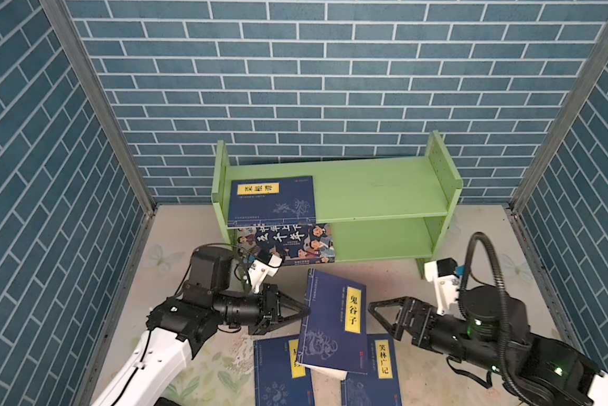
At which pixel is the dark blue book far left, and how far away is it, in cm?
(264, 349), 92.8 cm
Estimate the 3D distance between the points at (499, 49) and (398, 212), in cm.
46.9
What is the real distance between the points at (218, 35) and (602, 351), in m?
1.154
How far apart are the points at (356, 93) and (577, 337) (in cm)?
84.9
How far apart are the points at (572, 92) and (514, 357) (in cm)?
83.5
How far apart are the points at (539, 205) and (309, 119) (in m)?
0.747
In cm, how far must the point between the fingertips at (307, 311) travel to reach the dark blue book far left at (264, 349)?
27.1
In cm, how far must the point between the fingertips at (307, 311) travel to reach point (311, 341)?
5.5
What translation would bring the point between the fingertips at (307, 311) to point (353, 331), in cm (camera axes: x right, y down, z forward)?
8.7, 4.1, 2.0
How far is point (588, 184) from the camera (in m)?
0.955
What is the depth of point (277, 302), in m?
0.677
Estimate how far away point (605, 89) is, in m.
0.905
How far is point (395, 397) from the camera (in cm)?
84.2
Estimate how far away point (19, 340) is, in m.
0.731
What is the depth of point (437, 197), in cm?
88.5
